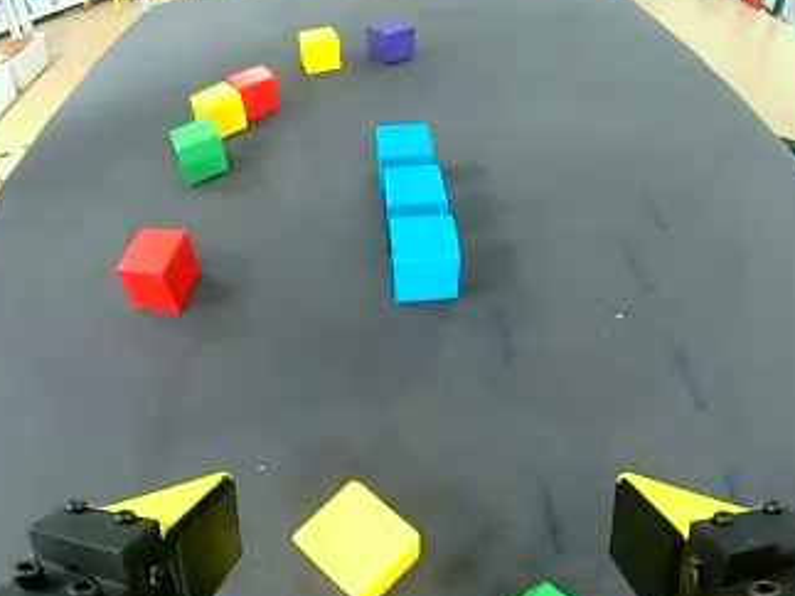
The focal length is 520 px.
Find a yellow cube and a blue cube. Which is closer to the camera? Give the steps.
Yellow cube: pixel (355, 538), depth ~ 14.9 cm
Blue cube: pixel (424, 245), depth ~ 23.4 cm
Compare the depths: 14.9 < 23.4
Closer: yellow cube
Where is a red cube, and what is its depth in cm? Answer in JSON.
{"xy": [158, 269], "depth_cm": 22.0}
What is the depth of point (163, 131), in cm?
35.5
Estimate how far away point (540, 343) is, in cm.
23.5
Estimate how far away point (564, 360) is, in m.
0.23
